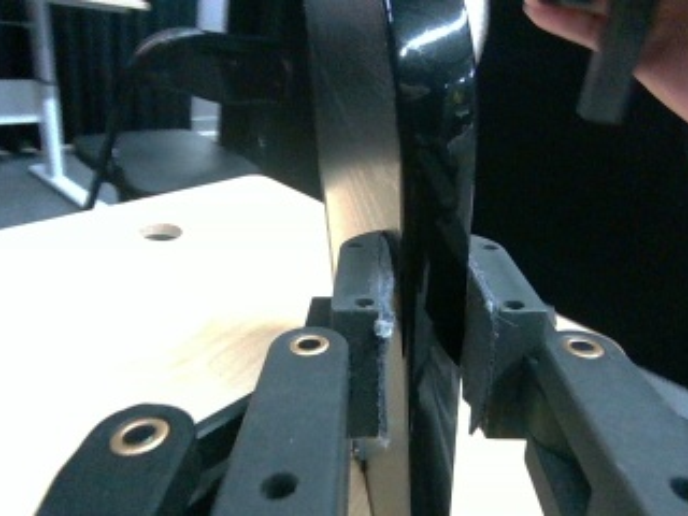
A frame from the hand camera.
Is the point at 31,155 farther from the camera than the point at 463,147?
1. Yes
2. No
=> 1
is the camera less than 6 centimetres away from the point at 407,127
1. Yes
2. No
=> 2
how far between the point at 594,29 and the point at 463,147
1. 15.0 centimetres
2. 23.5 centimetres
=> 2
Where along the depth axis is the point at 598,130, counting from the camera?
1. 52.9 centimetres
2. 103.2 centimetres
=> 2
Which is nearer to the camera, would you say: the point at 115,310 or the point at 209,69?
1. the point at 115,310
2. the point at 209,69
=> 1
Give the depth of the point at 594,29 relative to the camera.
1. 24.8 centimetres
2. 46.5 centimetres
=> 1
